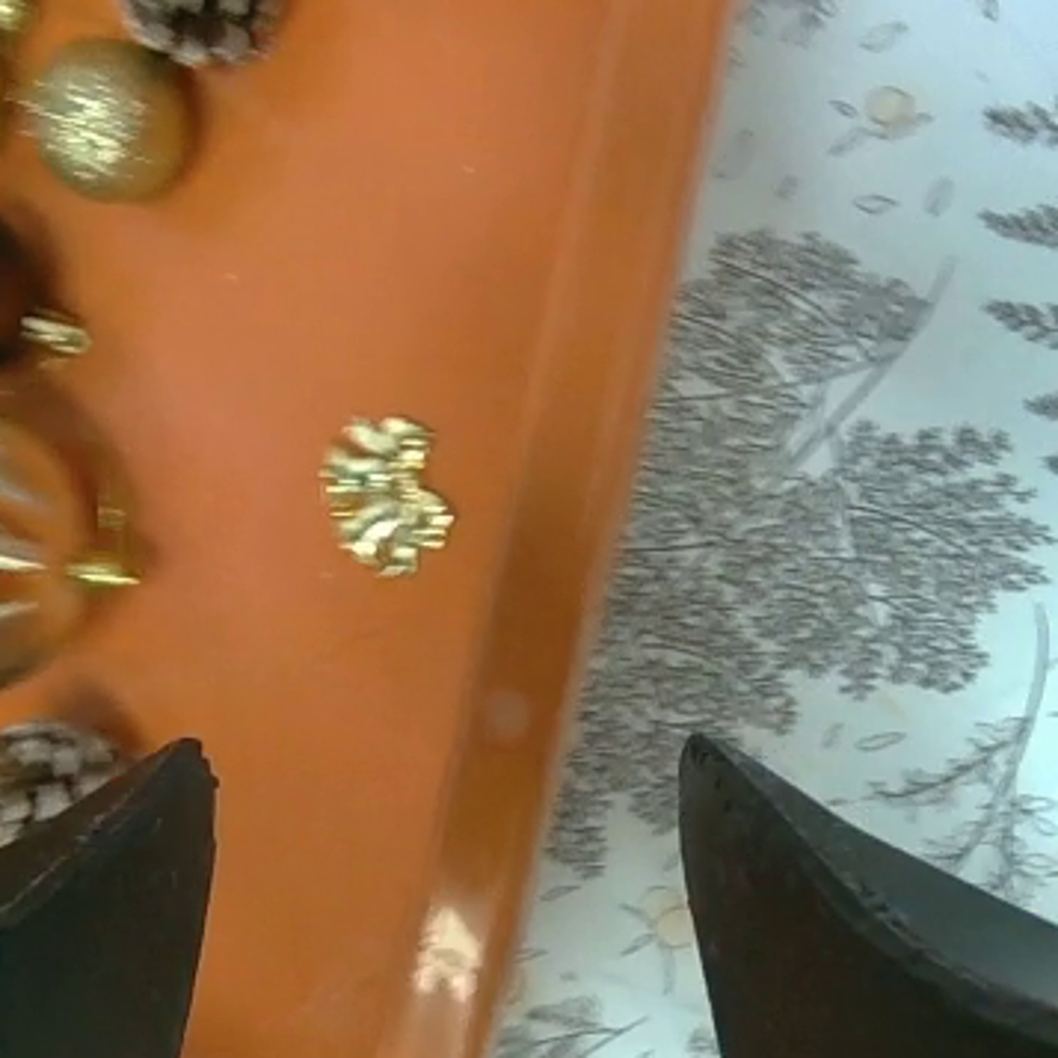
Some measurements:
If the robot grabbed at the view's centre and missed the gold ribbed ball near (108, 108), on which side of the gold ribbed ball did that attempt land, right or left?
Right.
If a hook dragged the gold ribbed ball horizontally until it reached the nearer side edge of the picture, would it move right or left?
Left.
